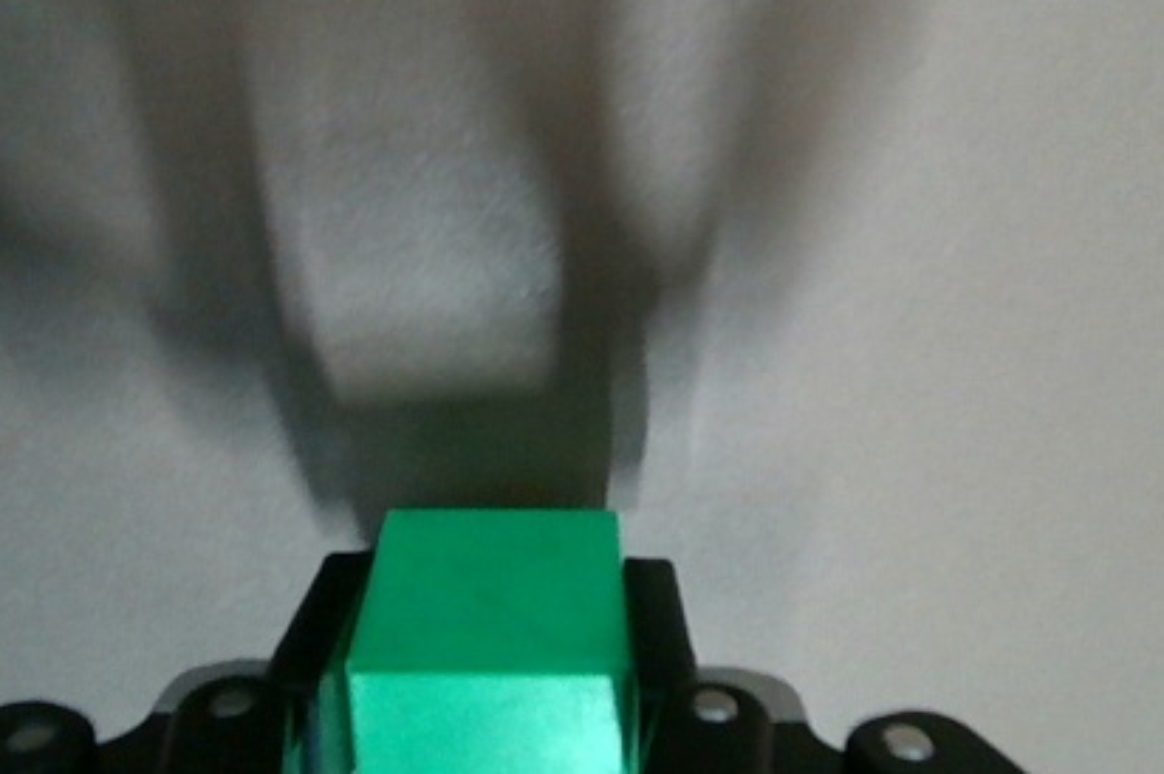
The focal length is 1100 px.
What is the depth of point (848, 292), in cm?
14.5
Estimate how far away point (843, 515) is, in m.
0.170
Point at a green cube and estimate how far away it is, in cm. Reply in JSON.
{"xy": [493, 665], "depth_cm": 12.9}
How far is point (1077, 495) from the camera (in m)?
0.170
